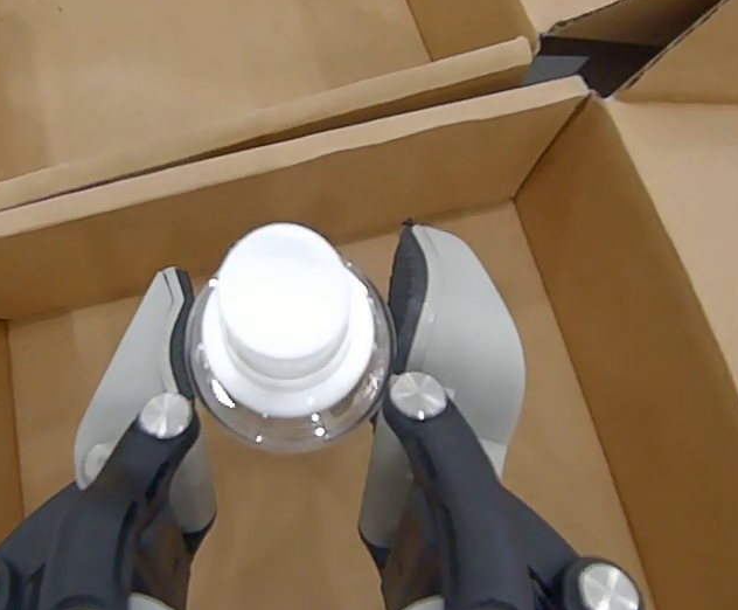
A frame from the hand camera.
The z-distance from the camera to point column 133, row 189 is 5.8 in.
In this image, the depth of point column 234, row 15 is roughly 9.3 in.
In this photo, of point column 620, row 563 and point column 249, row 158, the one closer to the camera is point column 249, row 158.
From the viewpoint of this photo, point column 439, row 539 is 2.9 in away.
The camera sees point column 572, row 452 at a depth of 8.0 in.
